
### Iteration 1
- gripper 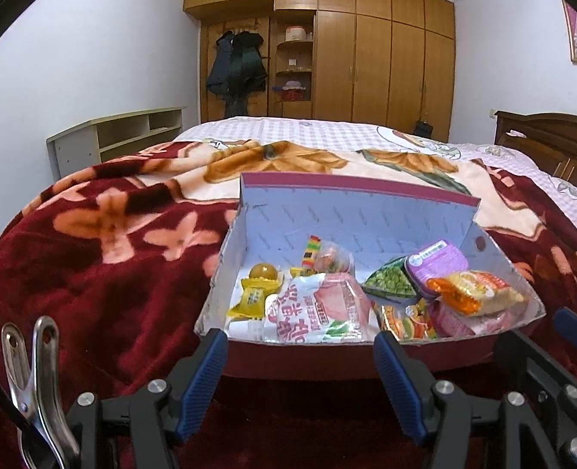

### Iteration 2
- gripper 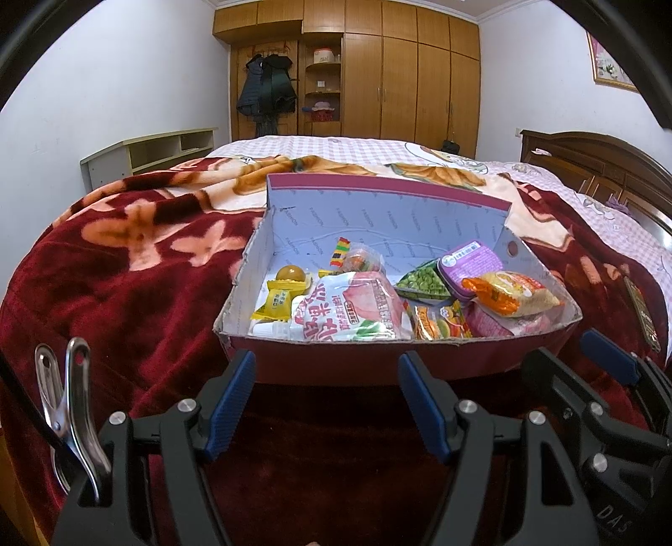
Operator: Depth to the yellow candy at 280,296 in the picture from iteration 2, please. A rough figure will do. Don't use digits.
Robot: Nineteen centimetres
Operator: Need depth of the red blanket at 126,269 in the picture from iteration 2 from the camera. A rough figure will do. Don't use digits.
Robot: Twenty-four centimetres
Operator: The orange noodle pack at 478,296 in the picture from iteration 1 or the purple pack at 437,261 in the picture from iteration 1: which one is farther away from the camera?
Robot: The purple pack
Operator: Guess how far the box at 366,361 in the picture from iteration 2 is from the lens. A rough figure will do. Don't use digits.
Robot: Fourteen centimetres
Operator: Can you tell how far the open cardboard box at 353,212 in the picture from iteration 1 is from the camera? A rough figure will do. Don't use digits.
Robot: Twenty-seven centimetres
